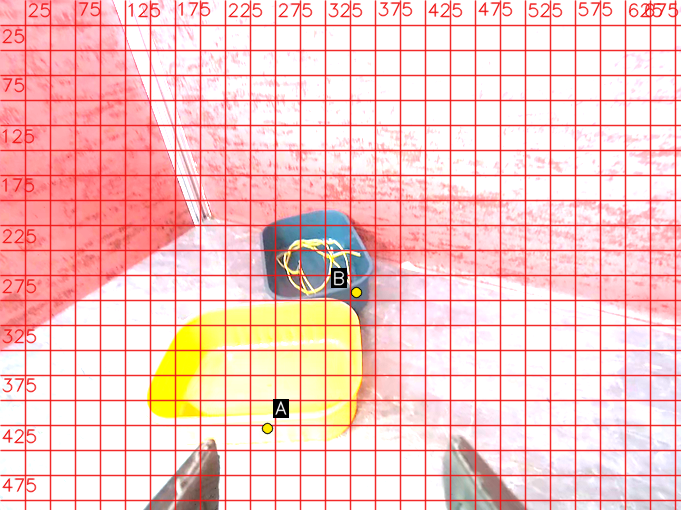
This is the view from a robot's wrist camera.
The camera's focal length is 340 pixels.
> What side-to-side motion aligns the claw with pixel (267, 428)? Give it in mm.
57 left
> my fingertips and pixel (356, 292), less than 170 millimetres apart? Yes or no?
No
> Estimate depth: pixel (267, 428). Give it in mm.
347
